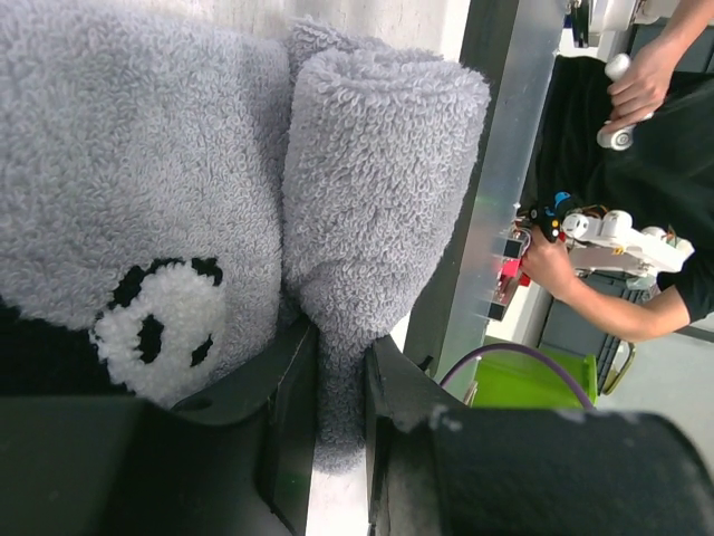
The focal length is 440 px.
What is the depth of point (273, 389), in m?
0.08
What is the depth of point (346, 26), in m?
0.14
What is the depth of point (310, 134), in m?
0.10
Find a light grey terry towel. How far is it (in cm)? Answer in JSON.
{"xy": [385, 128], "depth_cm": 9.8}
